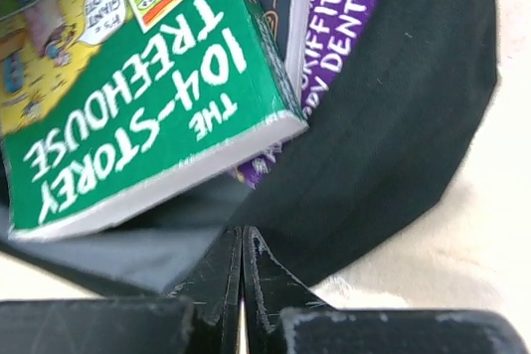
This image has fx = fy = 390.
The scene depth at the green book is 16 centimeters.
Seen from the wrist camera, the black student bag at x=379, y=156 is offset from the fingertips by 5 centimeters right.
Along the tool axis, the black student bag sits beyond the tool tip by 2 centimeters.
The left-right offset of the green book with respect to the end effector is 4 centimeters left.
